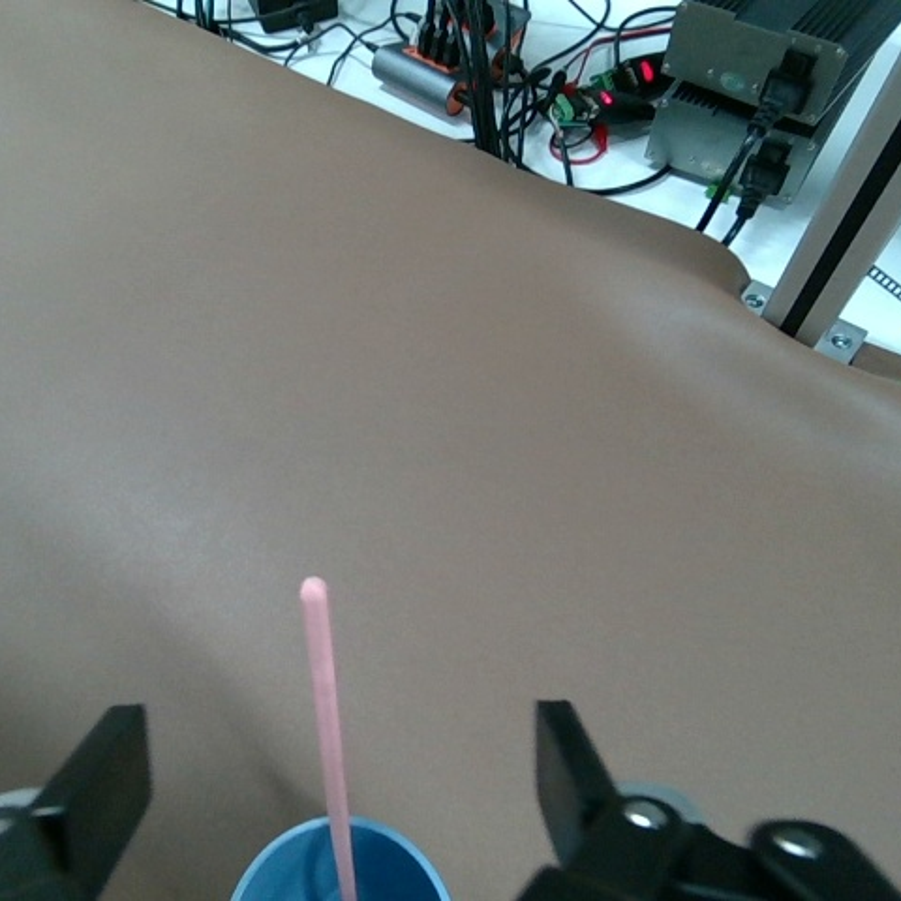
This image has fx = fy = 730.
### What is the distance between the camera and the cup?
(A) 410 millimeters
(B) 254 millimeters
(B) 254 millimeters

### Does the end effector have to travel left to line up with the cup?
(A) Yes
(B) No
(A) Yes

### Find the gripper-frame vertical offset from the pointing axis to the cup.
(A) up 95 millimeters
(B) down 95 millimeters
(B) down 95 millimeters

